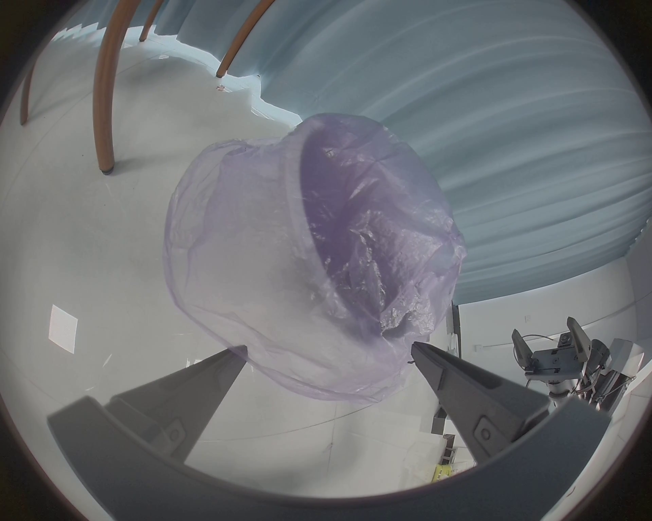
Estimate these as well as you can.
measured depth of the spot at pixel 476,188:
0.567m
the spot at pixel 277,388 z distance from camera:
0.277m
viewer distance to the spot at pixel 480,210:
0.640m
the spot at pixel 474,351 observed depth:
1.647m
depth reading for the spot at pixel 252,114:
0.376m
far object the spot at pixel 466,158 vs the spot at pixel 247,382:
the spot at pixel 466,158
